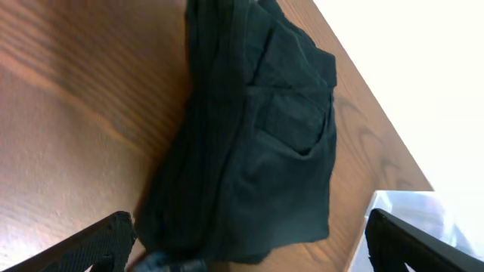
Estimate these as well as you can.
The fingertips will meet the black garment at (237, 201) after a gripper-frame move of 0.5 centimeters to the left, 8.2 centimeters down and 10.7 centimeters forward.
